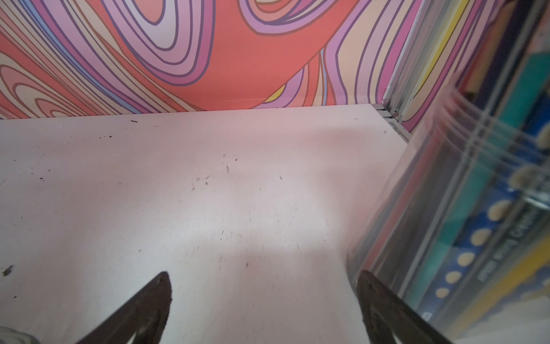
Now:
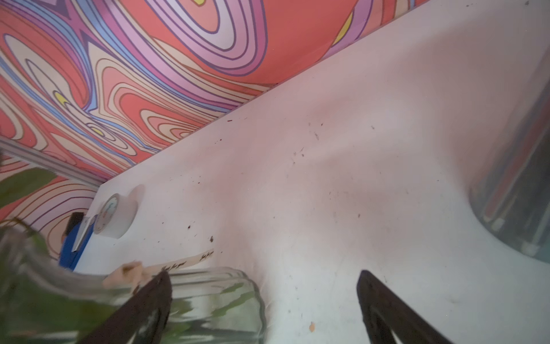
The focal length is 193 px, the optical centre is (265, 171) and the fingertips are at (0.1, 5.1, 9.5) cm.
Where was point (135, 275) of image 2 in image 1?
out of view
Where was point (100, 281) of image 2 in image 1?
out of view
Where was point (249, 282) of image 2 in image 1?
out of view
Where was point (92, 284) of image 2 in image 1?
out of view
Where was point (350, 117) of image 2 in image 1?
[263, 162]
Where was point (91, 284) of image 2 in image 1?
out of view
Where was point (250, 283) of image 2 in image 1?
out of view
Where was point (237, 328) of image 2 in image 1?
out of view
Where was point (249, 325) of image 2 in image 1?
out of view
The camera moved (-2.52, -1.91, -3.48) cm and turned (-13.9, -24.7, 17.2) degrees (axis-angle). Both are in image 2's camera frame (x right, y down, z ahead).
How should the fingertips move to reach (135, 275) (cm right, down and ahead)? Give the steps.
Match in image 1: out of view, so can't triangulate
Depth ≈ 13.7 cm
Right of the camera ≈ -9.3 cm
Down from the camera ≈ 6.9 cm
From the fingertips = (right, down, depth) - fingertips = (-9.3, 6.9, 13.7) - (0.1, 5.1, 9.5) = (-9.4, 1.8, 4.2) cm
Between the fingers? no
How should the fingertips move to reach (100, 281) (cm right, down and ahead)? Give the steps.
Match in image 1: out of view, so can't triangulate
Depth ≈ 12.5 cm
Right of the camera ≈ -10.7 cm
Down from the camera ≈ 6.7 cm
From the fingertips = (right, down, depth) - fingertips = (-10.7, 6.7, 12.5) - (0.1, 5.1, 9.5) = (-10.8, 1.6, 3.0) cm
Between the fingers? no
